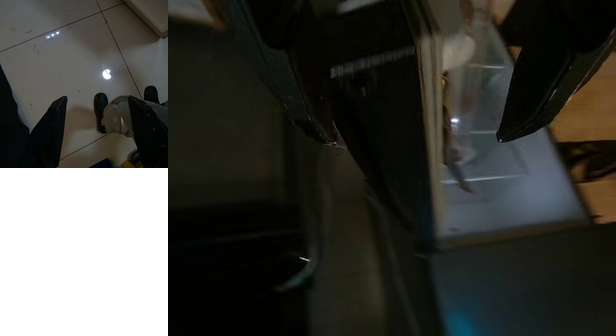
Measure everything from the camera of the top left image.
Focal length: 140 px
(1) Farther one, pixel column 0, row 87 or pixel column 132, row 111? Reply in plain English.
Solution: Depth comparison of pixel column 0, row 87 and pixel column 132, row 111: the farther is pixel column 0, row 87.
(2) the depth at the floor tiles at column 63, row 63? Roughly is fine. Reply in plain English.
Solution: From where the picture was taken, the floor tiles at column 63, row 63 is about 69 centimeters away.
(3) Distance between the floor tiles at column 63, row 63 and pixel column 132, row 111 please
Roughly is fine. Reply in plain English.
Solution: From the floor tiles at column 63, row 63 to pixel column 132, row 111 it is 62 centimeters.
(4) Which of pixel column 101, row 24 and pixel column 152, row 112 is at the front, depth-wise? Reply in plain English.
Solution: Depth-wise, of pixel column 101, row 24 and pixel column 152, row 112, the nearer is pixel column 152, row 112.
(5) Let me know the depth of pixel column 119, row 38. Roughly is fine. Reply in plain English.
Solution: The z-distance from the camera to pixel column 119, row 38 is 72 centimeters.
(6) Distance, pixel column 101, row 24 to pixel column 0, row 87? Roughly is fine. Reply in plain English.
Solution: Measured point to point, pixel column 101, row 24 and pixel column 0, row 87 are 58 centimeters apart.
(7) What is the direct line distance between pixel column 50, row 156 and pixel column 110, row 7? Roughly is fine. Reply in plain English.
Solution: From pixel column 50, row 156 to pixel column 110, row 7 it is 81 centimeters.
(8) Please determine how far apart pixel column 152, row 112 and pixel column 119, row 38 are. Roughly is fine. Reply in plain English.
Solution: Going straight from pixel column 152, row 112 to pixel column 119, row 38 covers 70 centimeters.
